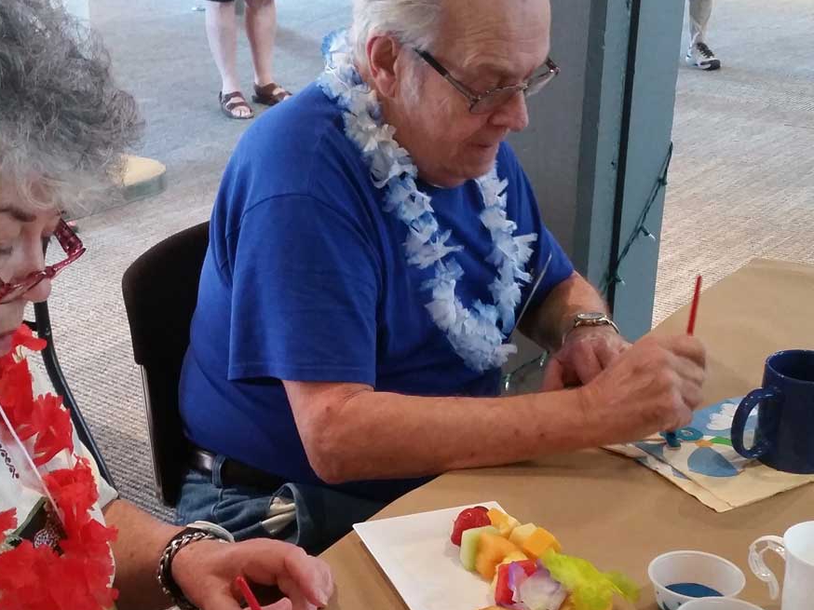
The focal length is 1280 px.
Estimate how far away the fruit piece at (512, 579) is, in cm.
123.3
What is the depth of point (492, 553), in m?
1.27
